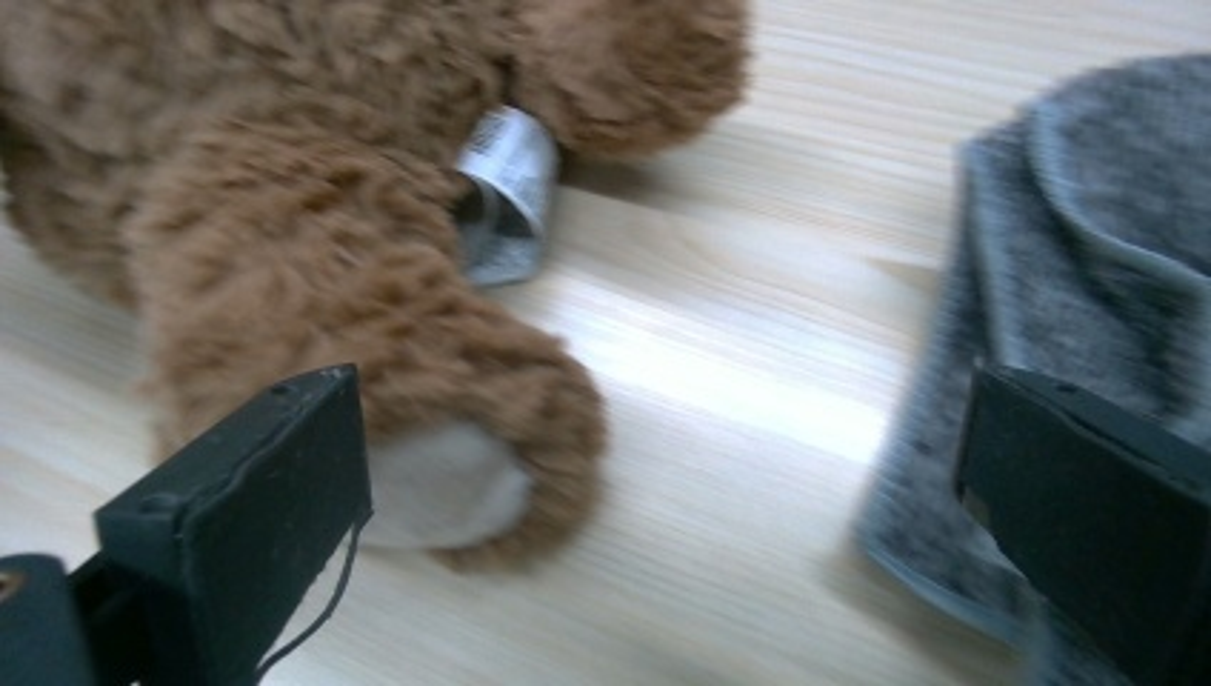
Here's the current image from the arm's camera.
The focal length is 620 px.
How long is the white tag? About 5.5 centimeters
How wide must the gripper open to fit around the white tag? About 2.5 centimeters
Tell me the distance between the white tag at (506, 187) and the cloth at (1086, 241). About 14.4 centimeters
